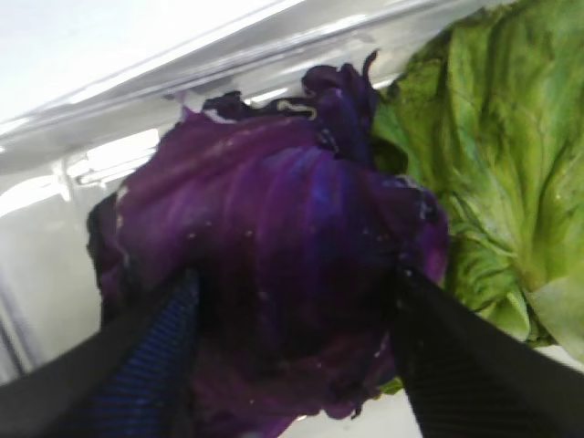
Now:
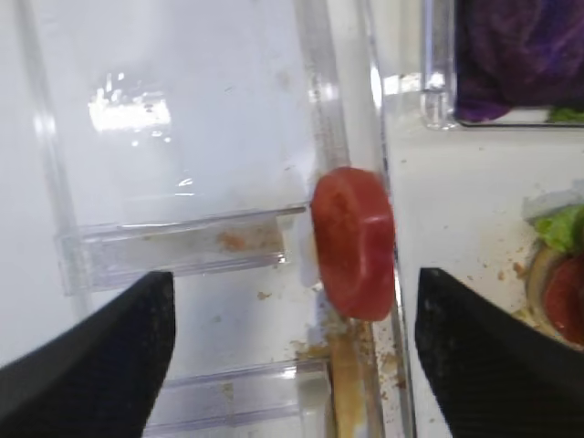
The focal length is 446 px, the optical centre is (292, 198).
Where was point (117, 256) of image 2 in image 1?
out of view
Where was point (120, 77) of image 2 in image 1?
out of view
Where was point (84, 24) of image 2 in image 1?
out of view
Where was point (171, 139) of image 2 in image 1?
out of view
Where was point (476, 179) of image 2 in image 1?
out of view
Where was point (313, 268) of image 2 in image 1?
out of view
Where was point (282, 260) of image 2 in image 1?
out of view
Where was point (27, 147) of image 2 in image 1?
out of view
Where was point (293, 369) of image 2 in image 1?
out of view
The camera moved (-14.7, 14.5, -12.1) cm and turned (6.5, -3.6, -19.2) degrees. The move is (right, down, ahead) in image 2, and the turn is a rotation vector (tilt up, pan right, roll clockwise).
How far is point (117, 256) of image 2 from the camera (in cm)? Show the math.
Same point in image 1: out of view, so can't triangulate
Depth ≈ 28.0 cm
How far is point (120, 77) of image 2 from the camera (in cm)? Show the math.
Same point in image 1: out of view, so can't triangulate
Depth ≈ 27.0 cm
